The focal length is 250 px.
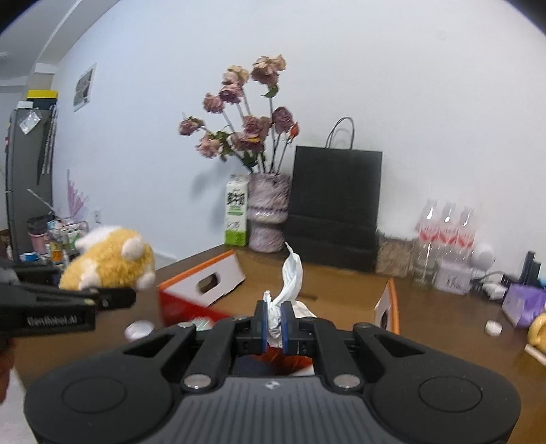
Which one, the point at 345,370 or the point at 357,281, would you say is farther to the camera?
the point at 357,281

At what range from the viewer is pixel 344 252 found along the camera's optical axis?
674mm

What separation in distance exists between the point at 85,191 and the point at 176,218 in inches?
40.77

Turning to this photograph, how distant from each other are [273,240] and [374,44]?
74.6cm

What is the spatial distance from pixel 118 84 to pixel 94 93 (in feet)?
1.250

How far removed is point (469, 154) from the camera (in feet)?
1.812

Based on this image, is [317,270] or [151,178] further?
[151,178]

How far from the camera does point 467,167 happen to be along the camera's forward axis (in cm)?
56.6

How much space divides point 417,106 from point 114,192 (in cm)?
152.7

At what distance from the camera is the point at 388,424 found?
3.8cm

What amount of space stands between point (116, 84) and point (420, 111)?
5.351ft

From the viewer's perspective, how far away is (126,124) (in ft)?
3.671

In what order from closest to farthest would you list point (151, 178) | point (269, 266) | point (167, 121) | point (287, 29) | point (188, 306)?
point (188, 306) → point (269, 266) → point (287, 29) → point (167, 121) → point (151, 178)

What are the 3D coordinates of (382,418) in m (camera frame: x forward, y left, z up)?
(0.040, -0.023, -0.036)

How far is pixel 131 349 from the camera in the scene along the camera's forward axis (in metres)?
0.066

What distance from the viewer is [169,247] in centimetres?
113.2

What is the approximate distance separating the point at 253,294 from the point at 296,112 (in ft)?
1.996

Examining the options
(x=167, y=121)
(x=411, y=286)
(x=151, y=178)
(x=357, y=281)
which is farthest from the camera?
(x=151, y=178)

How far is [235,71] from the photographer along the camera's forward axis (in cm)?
57.2

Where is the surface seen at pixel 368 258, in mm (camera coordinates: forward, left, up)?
(648, -253, -33)

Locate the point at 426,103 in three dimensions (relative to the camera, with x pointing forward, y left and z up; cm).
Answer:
(57.3, -46.0, 43.1)

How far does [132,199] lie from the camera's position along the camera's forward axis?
1.195m

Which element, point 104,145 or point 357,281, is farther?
point 104,145
